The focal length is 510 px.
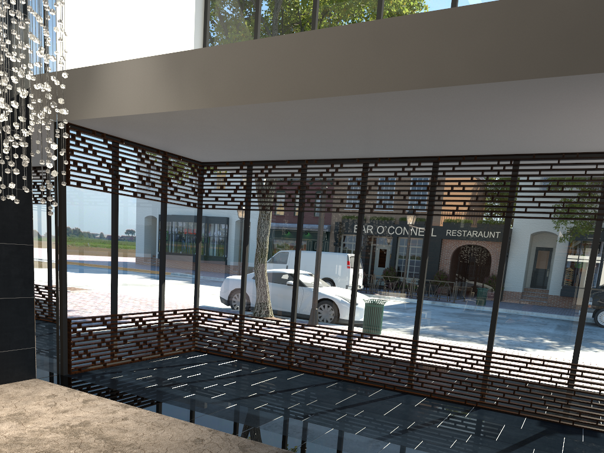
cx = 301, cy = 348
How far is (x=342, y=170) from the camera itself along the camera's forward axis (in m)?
6.41

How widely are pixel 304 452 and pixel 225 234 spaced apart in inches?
168

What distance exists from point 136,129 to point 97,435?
3409 millimetres

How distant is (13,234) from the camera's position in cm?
524

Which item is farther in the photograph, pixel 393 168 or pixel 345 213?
pixel 345 213

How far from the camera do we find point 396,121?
176 inches

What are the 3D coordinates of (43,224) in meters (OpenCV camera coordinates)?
(-2.80, -1.35, 5.51)

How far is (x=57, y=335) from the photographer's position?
5864 mm

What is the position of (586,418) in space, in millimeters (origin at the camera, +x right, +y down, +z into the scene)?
(2992, 734, 5348)

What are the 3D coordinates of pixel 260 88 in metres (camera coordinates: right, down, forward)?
(-0.35, -2.16, 4.22)

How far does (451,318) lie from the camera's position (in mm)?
5979

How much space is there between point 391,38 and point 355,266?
3.05 meters

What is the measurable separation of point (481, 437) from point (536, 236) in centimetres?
227

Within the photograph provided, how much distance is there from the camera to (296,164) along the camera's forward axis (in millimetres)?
6635

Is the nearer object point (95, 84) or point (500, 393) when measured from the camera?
point (95, 84)

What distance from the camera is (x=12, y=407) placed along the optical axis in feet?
15.4

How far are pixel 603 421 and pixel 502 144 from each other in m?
3.01

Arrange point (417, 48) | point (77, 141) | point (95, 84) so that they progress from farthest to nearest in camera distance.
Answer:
1. point (77, 141)
2. point (95, 84)
3. point (417, 48)

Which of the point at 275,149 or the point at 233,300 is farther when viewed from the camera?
the point at 233,300

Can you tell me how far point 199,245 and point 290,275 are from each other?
5.39 ft

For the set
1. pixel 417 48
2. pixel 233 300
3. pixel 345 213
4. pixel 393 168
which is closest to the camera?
pixel 417 48

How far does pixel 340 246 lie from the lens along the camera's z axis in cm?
656

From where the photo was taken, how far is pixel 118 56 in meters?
6.00
